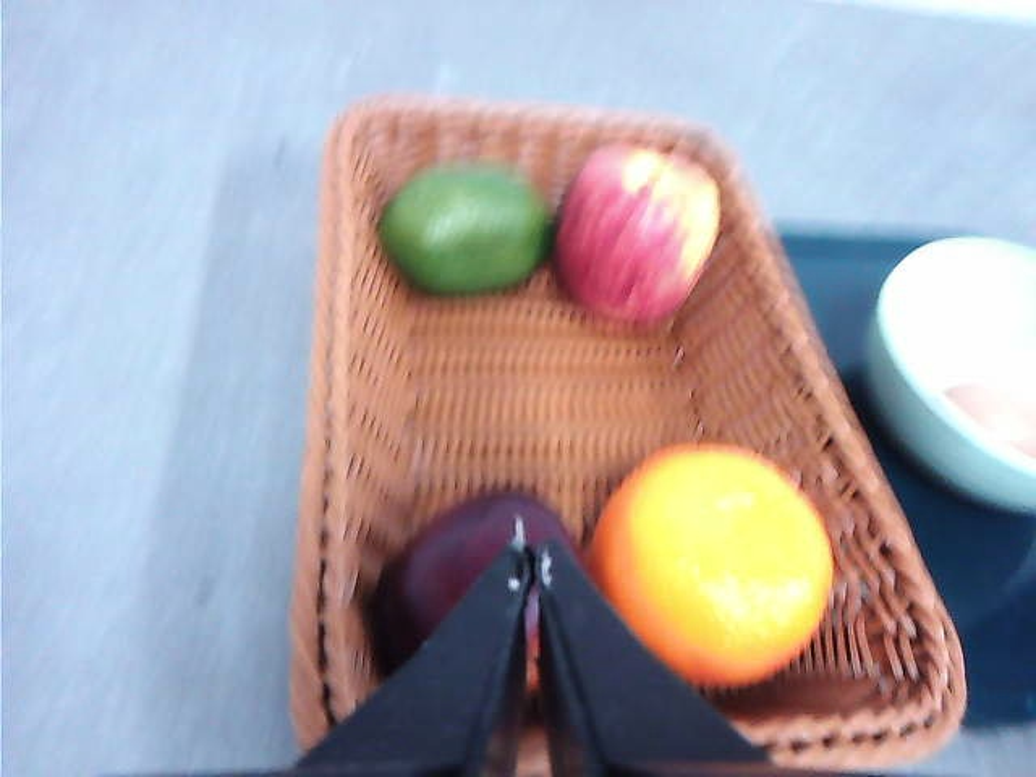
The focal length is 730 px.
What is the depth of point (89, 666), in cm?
24.1
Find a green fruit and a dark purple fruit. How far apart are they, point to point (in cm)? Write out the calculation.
Green fruit: pixel (465, 229), depth ≈ 31.4 cm
Dark purple fruit: pixel (444, 568), depth ≈ 21.0 cm
Gap across the image ≈ 12.0 cm
Depth gap = 31.4 - 21.0 = 10.4 cm
Straight-line distance = sqrt(gap across the image^2 + depth gap^2) = sqrt(12.0^2 + 10.4^2) = 15.9 cm
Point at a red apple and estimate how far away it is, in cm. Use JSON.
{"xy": [638, 232], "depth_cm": 30.8}
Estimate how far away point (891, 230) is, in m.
0.472
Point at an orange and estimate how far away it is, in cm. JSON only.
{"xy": [714, 562], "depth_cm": 22.5}
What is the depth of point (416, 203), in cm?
31.4
